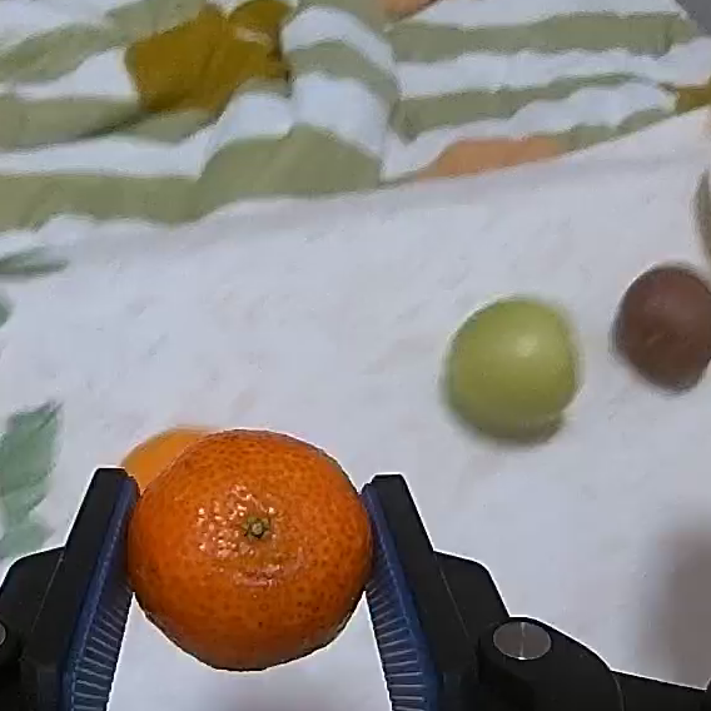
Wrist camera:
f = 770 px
Prompt: Left or right: which direction should I push the small orange at column 245, row 550 to widen its gap from the photo's centre line?
Response: Left.

Prompt: If the small orange at column 245, row 550 is handed over to where the green apple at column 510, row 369 sits, which way does it travel in the image, left or right?
Response: Right.

Prompt: Does the small orange at column 245, row 550 fail to be farther from the camera than the green apple?
Response: Yes.

Prompt: If a hand at the photo's centre reaches for the green apple, does it go left or right?
Response: Right.

Prompt: Of the small orange at column 245, row 550 and the green apple, is the green apple the one that isn't nearer the camera?
Response: Yes.

